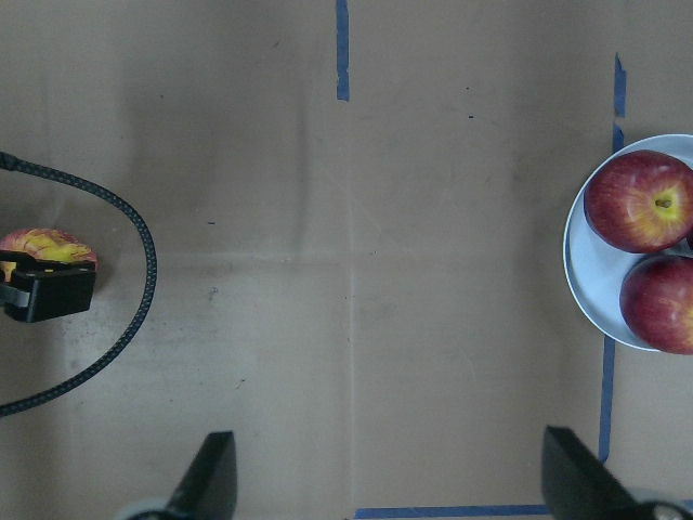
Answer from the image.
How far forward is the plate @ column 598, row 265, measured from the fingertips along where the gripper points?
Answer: 278 mm.
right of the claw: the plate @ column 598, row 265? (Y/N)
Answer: Y.
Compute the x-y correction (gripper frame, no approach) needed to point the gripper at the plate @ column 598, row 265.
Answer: 200 mm right, then 26 mm up.
